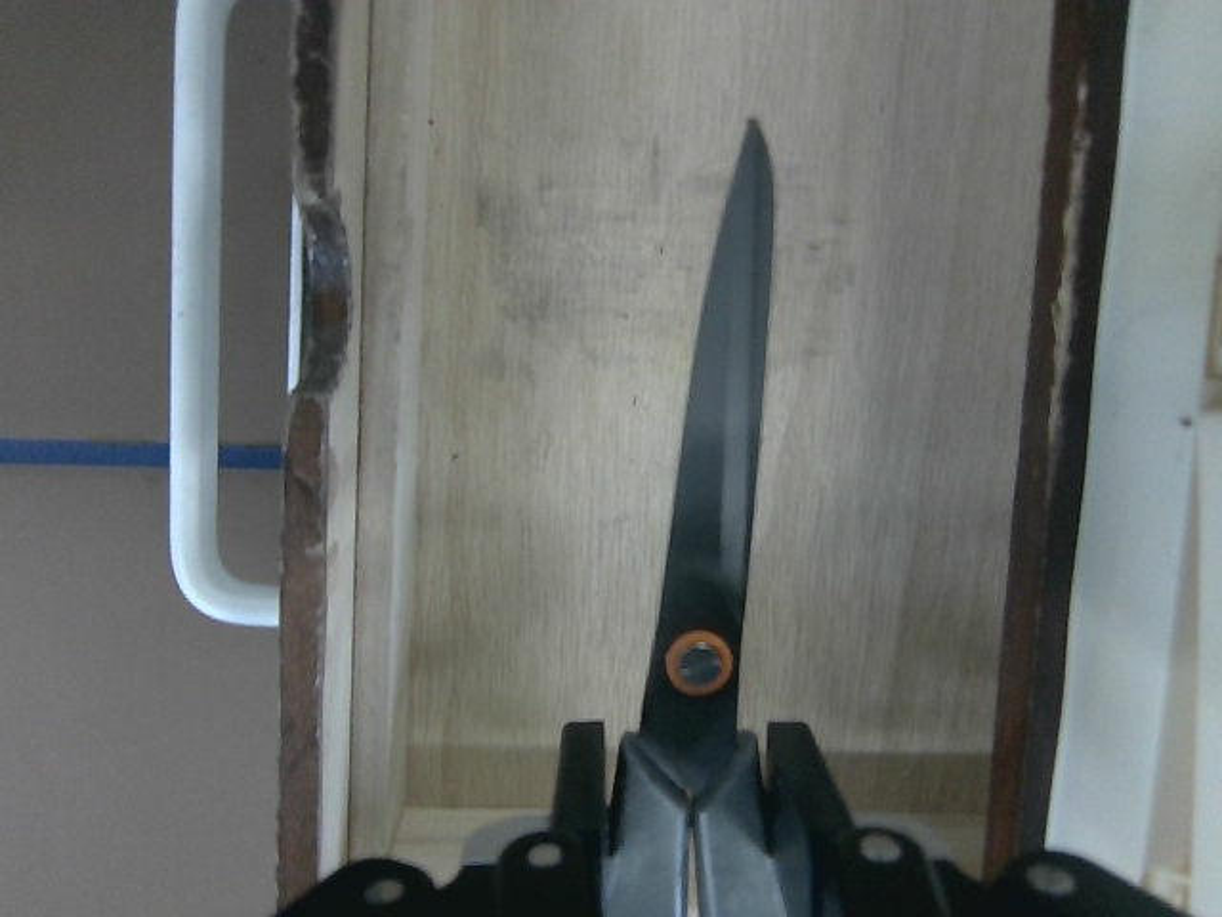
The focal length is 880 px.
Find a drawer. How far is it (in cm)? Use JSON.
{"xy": [516, 167], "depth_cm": 25.5}
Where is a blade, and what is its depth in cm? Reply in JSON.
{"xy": [718, 453], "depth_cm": 14.1}
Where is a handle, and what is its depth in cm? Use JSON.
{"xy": [231, 600], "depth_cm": 22.9}
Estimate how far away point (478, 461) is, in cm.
26.5
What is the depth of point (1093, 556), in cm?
18.9
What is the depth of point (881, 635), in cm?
28.4
